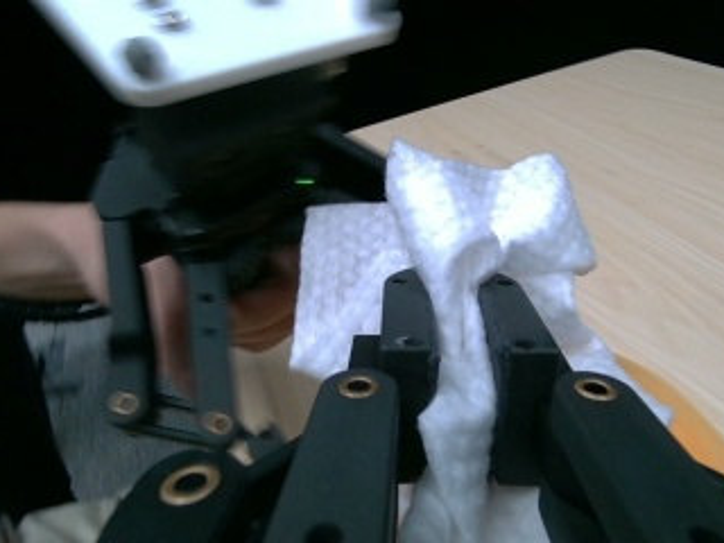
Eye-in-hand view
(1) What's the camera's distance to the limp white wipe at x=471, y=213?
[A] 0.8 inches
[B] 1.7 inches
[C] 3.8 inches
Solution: C
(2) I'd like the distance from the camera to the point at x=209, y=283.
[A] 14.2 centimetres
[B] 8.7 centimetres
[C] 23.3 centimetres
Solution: A
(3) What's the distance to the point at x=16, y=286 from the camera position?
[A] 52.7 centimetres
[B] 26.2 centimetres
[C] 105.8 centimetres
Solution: B
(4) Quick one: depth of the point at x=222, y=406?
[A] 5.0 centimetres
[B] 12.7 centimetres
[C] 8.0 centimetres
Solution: B
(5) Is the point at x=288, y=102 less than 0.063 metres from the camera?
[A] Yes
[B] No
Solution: B
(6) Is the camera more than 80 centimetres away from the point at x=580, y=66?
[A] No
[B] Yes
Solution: A
